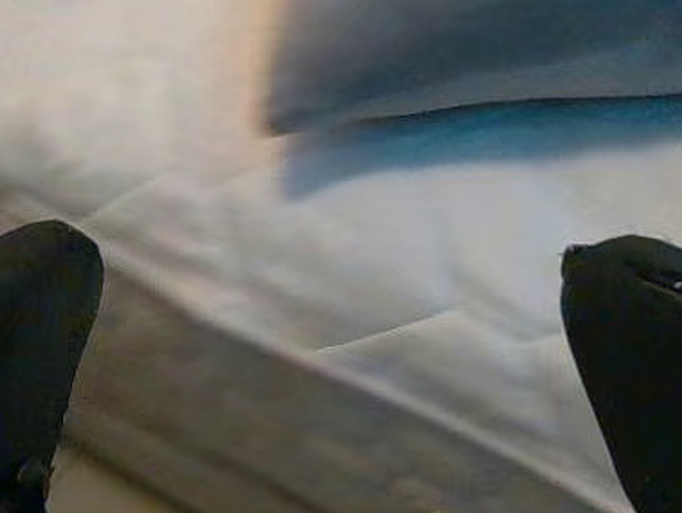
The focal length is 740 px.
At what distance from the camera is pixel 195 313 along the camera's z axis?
1.470 feet

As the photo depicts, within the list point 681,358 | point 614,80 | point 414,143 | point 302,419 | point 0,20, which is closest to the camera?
point 681,358

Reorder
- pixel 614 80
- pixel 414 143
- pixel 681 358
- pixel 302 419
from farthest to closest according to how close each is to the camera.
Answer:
1. pixel 302 419
2. pixel 414 143
3. pixel 614 80
4. pixel 681 358

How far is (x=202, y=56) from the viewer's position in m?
0.49

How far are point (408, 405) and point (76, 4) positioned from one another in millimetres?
412

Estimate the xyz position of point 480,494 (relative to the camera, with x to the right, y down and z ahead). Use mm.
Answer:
(75, 129, 420)

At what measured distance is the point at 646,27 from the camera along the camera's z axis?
0.31 metres

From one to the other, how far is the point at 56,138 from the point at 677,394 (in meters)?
0.48

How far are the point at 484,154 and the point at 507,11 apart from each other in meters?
0.09

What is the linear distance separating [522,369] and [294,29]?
194 mm

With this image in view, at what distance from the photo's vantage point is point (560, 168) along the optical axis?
0.37m

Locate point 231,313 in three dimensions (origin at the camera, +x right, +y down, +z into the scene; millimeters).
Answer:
(-64, 33, 432)

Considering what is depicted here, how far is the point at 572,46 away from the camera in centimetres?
32.2

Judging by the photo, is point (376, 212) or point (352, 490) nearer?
point (376, 212)

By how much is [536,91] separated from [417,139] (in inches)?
2.93

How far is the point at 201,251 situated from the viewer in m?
0.43

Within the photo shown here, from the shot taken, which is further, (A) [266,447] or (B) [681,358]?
(A) [266,447]

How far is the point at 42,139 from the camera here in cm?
49.3

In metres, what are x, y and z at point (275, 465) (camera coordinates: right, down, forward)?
(-0.052, 0.161, 0.585)

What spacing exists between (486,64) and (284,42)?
0.10 m

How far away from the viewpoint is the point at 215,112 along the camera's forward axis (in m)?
0.45

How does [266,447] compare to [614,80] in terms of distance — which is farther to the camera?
[266,447]

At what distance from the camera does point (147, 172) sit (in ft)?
1.48
